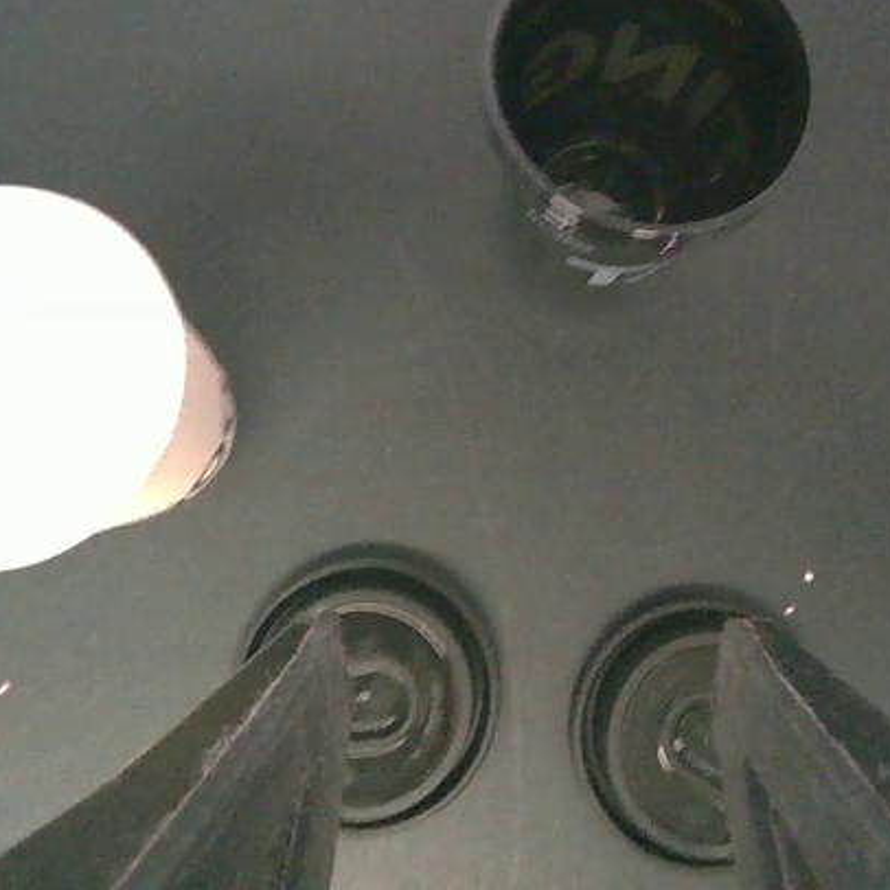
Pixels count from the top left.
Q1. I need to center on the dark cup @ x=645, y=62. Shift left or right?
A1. right

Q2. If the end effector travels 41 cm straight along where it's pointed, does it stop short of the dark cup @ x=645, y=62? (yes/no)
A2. No

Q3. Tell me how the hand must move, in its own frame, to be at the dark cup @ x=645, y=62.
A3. 3.7 cm right, then 3.9 cm up, then 22.1 cm forward

